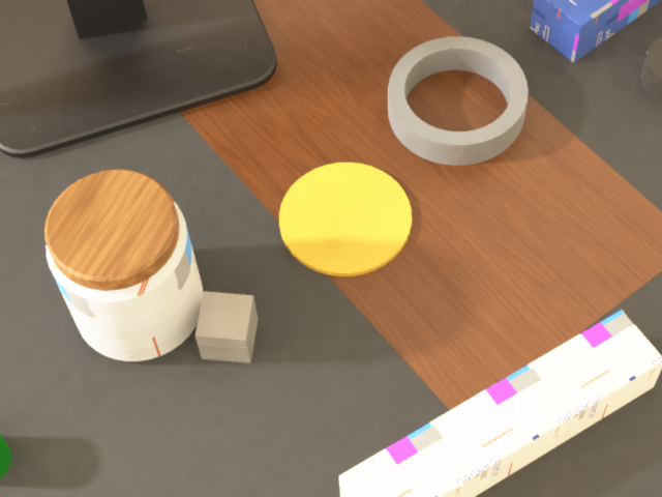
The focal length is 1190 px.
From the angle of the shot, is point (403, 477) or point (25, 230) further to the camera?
point (25, 230)

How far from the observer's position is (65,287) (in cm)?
70.9

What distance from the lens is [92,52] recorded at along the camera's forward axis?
2.968 ft

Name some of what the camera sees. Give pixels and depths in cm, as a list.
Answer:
- block (227, 327): 75.1 cm
- coaster (344, 218): 82.3 cm
- jar (124, 264): 69.2 cm

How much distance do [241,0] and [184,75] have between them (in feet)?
0.27

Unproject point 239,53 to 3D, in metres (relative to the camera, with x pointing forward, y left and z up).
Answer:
(0.898, 0.069, 0.147)

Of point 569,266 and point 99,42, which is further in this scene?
point 99,42

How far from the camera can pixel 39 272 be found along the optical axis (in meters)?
0.81

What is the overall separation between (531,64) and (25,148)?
378 millimetres

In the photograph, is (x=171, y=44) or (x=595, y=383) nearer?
(x=595, y=383)

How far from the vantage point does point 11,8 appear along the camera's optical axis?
0.93 metres

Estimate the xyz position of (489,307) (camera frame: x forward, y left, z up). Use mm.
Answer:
(788, -104, -38)

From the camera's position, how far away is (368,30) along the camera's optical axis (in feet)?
3.01

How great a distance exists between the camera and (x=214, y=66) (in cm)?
89.2

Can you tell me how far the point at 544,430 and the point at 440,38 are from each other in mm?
319

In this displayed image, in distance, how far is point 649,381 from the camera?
73.7 centimetres

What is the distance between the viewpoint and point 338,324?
30.92 inches

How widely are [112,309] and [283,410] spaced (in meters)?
0.13
